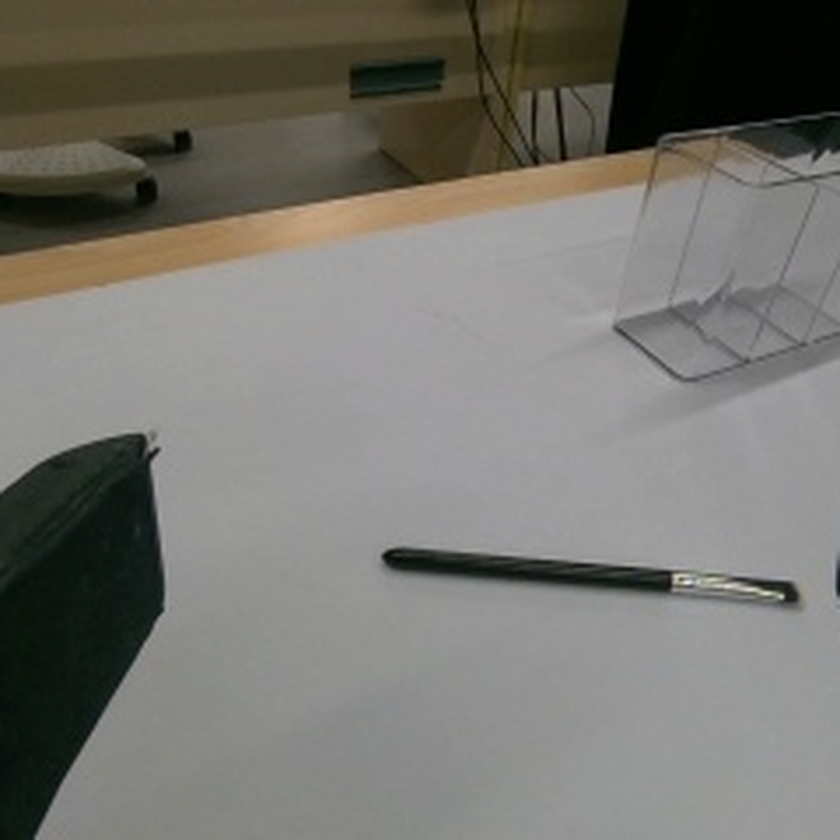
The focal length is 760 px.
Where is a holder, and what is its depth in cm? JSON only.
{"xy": [771, 215], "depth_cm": 31.7}
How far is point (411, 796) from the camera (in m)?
0.21
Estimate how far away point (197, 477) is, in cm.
29.9
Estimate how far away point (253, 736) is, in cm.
21.9
